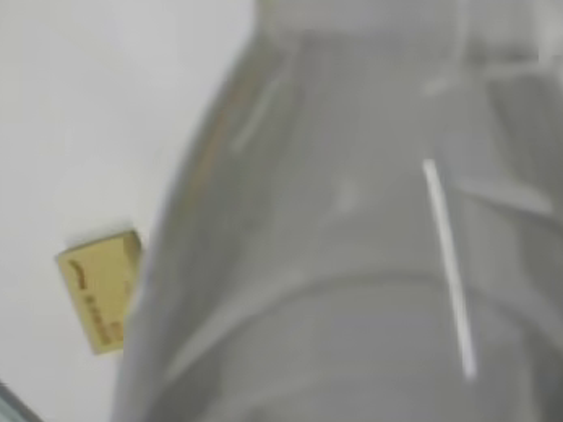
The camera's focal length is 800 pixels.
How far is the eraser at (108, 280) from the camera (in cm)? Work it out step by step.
Real size ≈ 2.8 cm
Endpoints: (94, 238), (124, 328)
Size in pixels = √((124 - 94)² + (328 - 238)²) = 95 px
Depth = focal length × real size / size in pixels = 800 × 2.8 / 95 = 23.6 cm
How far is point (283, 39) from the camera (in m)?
0.237
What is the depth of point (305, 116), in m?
0.246
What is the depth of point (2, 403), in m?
0.253
